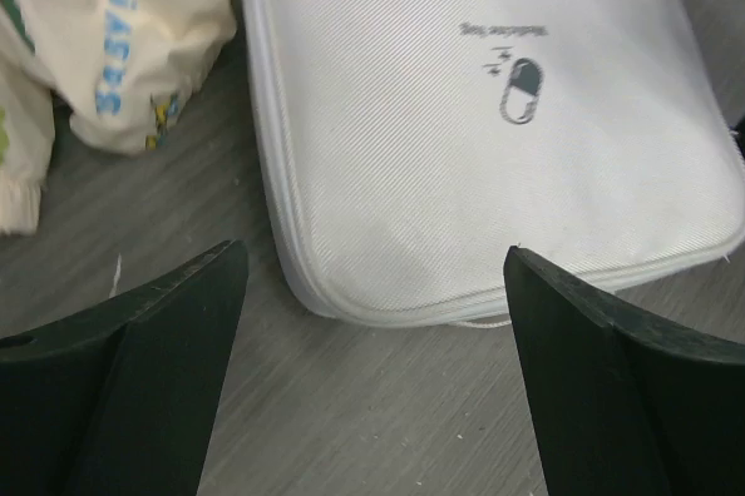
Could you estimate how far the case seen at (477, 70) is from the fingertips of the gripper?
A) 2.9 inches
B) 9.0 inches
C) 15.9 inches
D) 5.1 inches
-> D) 5.1 inches
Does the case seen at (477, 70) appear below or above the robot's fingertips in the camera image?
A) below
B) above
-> B) above
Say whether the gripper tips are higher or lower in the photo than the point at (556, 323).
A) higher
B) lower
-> A) higher
